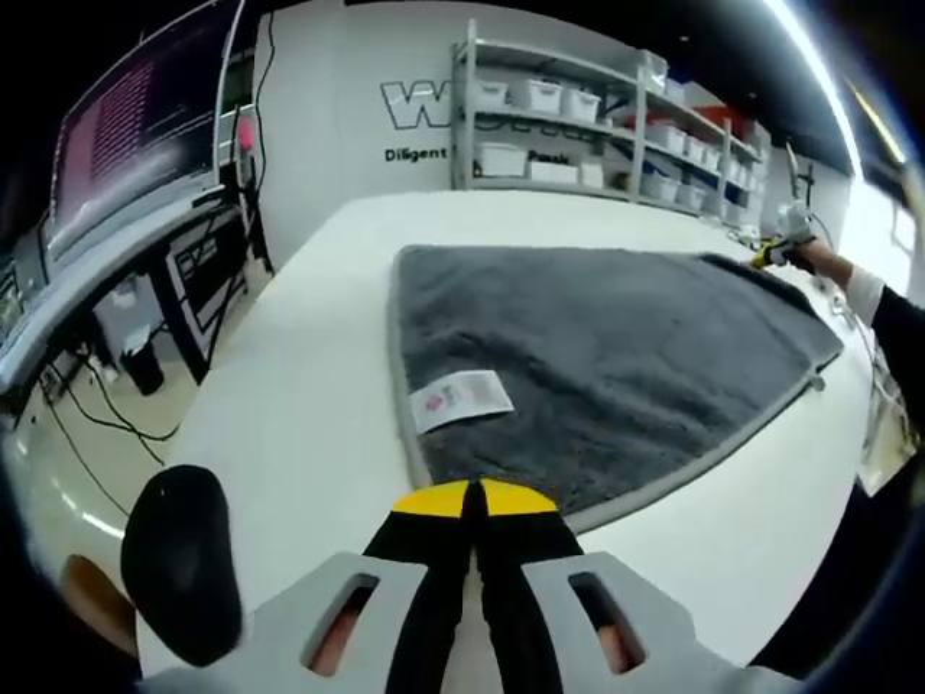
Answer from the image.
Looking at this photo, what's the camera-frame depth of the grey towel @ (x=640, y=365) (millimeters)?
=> Approximately 189 mm.
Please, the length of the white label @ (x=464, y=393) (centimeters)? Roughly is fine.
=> It's about 5 cm long.
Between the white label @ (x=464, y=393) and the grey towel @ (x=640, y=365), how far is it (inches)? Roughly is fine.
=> Estimated: 5 in.
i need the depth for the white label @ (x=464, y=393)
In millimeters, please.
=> Its depth is about 167 mm.
